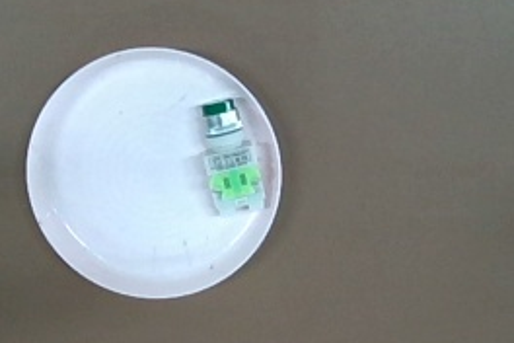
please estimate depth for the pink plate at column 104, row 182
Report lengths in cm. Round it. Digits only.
56
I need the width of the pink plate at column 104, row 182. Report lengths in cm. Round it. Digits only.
19
